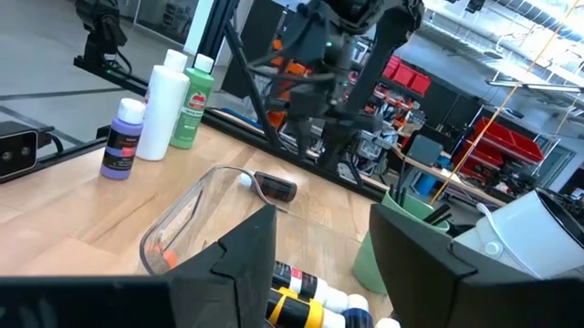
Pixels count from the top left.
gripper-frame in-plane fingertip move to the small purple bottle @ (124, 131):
210 mm to the left, 28 mm down.
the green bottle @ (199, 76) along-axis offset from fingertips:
402 mm.
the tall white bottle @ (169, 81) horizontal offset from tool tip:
180 mm to the left.
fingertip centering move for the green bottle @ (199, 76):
164 mm to the left, 23 mm up.
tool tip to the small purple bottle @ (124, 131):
322 mm.
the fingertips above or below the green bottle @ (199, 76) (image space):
Below.
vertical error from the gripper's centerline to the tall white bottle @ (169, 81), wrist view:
22 mm up.
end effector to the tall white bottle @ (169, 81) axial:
319 mm.
